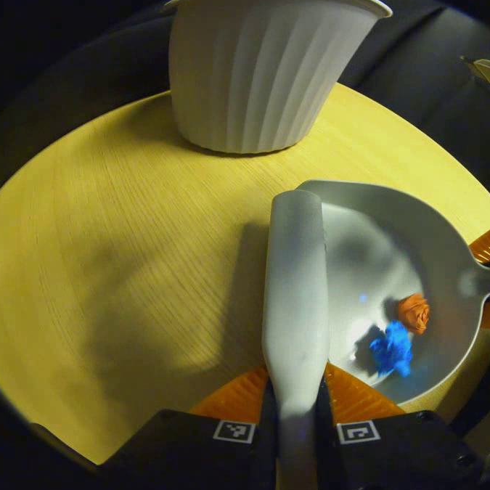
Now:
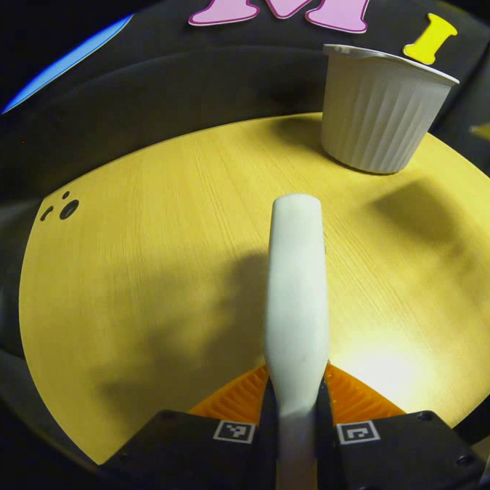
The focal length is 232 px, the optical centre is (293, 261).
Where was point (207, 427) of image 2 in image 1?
on the gripper
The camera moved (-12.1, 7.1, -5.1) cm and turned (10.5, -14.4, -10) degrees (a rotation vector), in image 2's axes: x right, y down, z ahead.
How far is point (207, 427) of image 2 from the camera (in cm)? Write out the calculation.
In image 1: it moves with the camera, so can't triangulate
Estimated depth ≈ 6.5 cm
